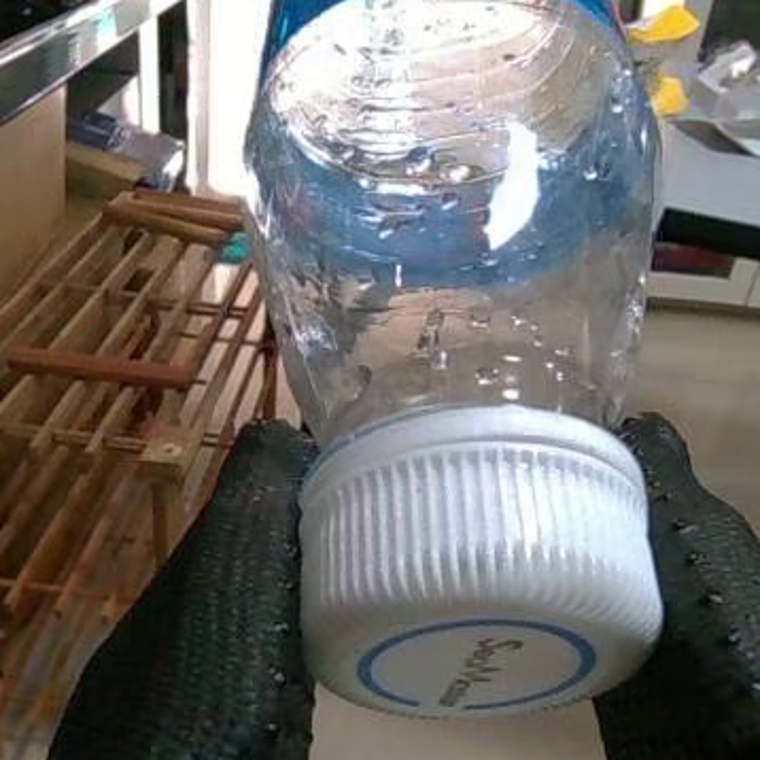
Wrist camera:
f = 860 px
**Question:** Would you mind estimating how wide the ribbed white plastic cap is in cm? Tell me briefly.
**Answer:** For the ribbed white plastic cap, the width is 2.8 cm.

